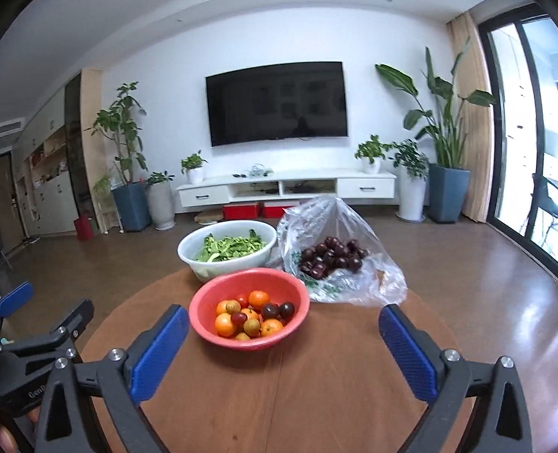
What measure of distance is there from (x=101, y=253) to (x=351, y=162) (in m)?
2.718

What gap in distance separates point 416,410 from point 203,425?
0.271m

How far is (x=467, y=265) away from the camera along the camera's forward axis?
3.884 ft

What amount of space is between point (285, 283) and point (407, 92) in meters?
2.197

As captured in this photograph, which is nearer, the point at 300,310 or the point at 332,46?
the point at 300,310

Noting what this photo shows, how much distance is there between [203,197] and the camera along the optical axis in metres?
2.128

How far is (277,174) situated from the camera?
2147 millimetres

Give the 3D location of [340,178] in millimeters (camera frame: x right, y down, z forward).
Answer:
(522, -416, 1894)

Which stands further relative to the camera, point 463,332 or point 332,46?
point 332,46

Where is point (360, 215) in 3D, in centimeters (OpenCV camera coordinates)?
(79.9, -11.9, 218.1)

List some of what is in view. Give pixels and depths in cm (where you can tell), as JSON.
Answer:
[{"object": "red bowl", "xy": [206, 302], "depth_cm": 37.7}, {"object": "wall-mounted television", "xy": [277, 103], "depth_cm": 198.1}, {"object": "round brown table", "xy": [320, 392], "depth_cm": 24.0}, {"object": "open clear plastic bag", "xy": [357, 235]}]

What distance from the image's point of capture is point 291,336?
1.132 feet

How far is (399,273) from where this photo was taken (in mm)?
353

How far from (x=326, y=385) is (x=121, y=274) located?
1799mm

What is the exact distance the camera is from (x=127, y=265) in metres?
1.597

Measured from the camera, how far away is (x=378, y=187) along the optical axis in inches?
73.63

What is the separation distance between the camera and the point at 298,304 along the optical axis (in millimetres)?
361
